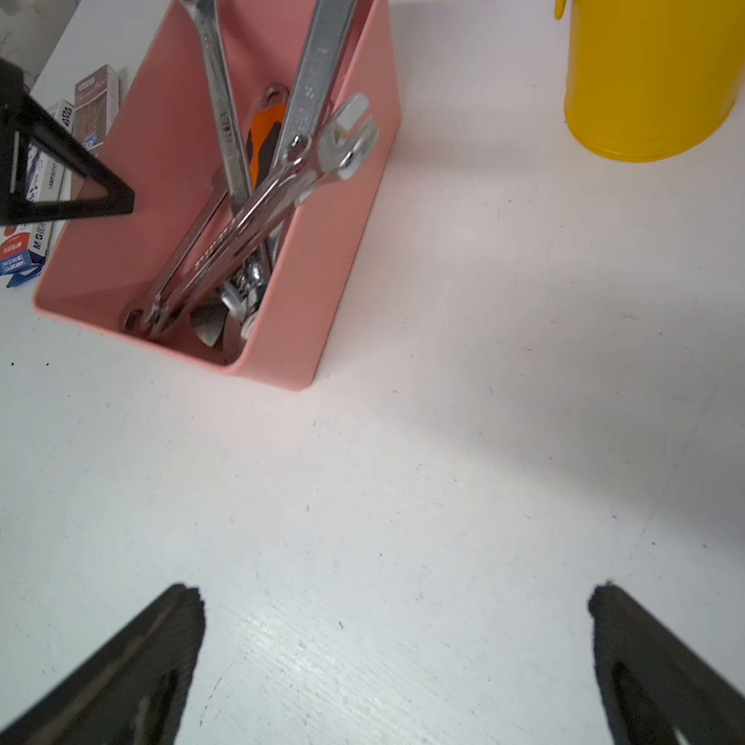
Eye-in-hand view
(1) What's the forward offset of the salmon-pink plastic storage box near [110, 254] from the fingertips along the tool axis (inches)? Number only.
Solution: 8.7
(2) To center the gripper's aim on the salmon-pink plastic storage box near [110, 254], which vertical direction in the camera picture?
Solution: up
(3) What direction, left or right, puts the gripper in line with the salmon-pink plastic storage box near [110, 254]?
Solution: left
